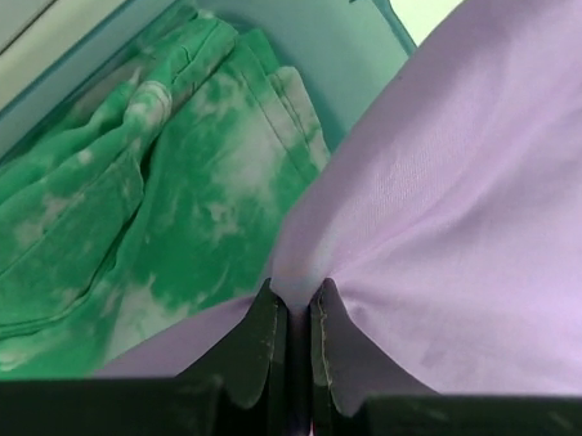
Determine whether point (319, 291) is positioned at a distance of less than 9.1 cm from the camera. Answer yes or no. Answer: no
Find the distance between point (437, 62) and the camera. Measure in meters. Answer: 0.160 m
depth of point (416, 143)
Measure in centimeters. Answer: 15.0 cm
